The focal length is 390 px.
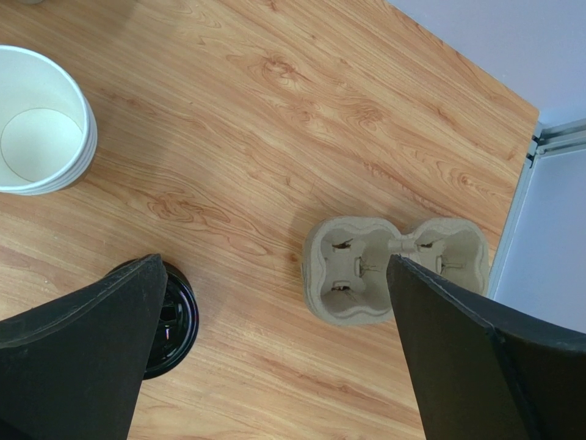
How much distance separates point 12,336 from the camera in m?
0.07

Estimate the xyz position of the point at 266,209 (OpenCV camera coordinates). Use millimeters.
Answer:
(-29, -11, 421)

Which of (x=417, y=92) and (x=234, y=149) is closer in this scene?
(x=234, y=149)

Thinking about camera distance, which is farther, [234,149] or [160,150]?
[234,149]

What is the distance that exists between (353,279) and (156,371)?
0.22 m

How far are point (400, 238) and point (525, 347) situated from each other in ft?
1.12

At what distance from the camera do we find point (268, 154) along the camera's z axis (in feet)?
1.39

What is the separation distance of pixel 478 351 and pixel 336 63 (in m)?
0.43

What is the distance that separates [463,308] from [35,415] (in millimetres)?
91

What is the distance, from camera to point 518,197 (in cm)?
57.2

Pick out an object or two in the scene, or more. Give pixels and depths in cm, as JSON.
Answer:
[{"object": "cup carrier", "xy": [372, 281], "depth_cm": 42.1}]

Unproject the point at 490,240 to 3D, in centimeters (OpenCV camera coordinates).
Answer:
(26.2, 2.7, 52.9)

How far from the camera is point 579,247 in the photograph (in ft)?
1.66

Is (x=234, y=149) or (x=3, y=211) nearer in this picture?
(x=3, y=211)

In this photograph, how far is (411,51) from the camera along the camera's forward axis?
0.49m

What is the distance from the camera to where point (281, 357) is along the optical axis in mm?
421

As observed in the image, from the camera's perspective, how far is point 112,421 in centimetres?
10.1

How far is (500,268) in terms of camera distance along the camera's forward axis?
1.909 feet
